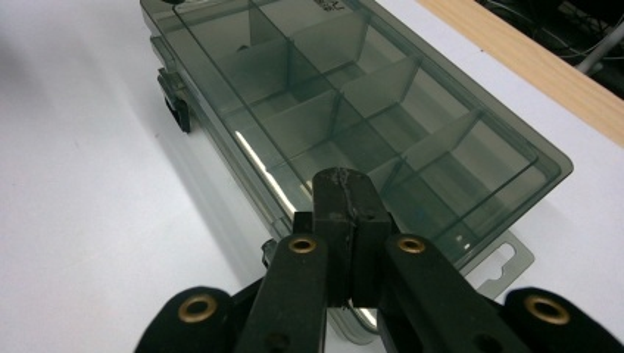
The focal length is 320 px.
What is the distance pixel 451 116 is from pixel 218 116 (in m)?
0.138

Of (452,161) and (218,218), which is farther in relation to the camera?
(452,161)

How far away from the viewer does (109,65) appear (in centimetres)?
21.8

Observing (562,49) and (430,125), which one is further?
(562,49)

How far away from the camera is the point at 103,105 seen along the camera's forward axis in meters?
0.199

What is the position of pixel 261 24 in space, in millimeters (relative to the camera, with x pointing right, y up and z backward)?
(-32, 96, -202)

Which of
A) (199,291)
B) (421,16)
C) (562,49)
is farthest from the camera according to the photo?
(562,49)

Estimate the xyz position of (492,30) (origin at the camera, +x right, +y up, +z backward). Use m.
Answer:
(0.186, 0.150, -0.326)

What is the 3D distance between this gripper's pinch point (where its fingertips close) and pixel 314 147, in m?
0.086

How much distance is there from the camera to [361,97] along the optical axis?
0.185m

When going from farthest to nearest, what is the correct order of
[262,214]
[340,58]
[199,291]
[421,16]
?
[421,16], [340,58], [262,214], [199,291]

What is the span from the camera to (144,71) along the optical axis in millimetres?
218

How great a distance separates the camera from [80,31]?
23.3 centimetres

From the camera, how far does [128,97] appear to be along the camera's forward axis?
204 millimetres

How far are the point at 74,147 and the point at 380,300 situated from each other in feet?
0.623

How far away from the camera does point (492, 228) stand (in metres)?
0.133

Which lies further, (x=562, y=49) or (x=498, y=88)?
(x=562, y=49)

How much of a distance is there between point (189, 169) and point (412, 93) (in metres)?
0.150

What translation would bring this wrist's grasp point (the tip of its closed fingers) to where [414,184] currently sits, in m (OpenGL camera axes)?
(0.039, 0.002, -0.037)

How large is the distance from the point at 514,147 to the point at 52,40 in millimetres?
306

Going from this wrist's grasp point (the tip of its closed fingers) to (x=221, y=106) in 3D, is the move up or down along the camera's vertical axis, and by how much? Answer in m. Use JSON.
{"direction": "up", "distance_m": 0.039}

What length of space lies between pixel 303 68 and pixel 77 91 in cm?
14.7

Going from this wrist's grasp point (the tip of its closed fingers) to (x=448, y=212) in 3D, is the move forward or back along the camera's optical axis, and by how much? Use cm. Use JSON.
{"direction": "forward", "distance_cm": 2.5}

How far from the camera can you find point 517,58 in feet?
1.006

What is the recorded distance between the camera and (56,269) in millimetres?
148

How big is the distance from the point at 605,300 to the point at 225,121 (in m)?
0.213

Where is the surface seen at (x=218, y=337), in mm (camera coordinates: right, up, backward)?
(-15, -26, -51)
